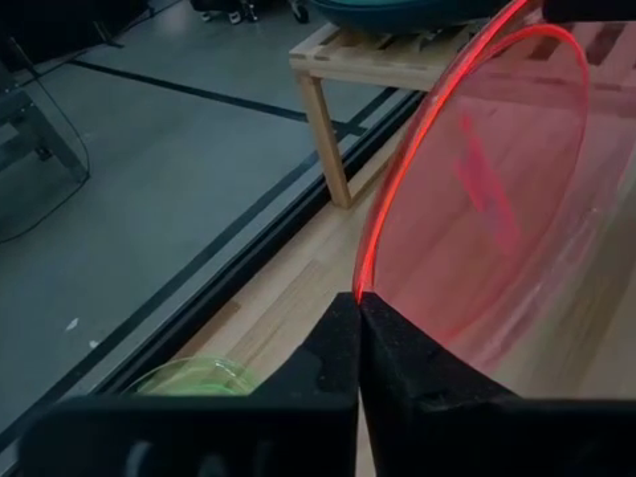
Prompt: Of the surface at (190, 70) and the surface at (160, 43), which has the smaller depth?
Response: The nearer one is the surface at (190, 70).

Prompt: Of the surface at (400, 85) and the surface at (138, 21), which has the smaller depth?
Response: The nearer one is the surface at (400, 85).

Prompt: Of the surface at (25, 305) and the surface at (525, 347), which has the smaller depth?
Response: The nearer one is the surface at (525, 347).

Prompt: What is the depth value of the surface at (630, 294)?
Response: 31 centimeters or so.

